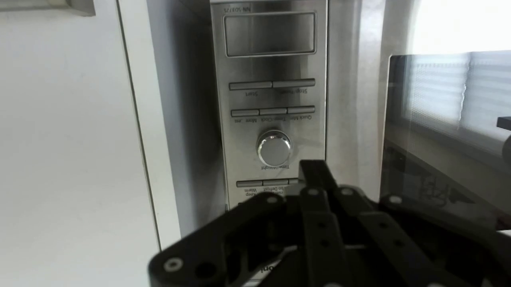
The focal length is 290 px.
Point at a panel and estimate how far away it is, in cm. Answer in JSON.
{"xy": [275, 68], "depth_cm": 22.5}
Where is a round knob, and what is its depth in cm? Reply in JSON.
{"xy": [275, 150], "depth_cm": 23.6}
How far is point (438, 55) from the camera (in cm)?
23.0
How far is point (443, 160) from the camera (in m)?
0.259
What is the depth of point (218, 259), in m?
0.089
